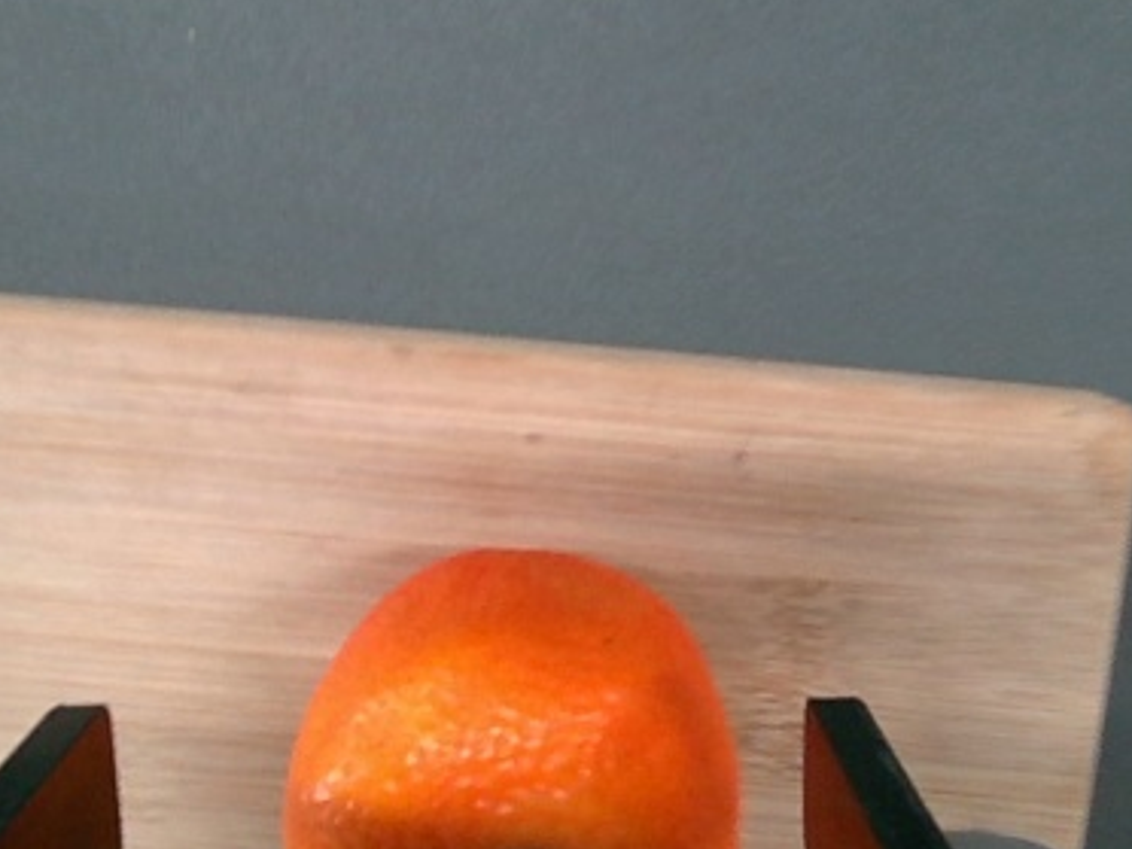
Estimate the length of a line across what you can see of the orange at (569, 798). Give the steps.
Physical size ≈ 6.5 cm
Endpoints: (284, 798), (740, 798)
Size in pixels = 740 - 284 = 456 px
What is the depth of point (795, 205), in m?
0.21
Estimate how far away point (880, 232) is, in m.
0.21
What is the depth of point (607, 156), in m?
0.21
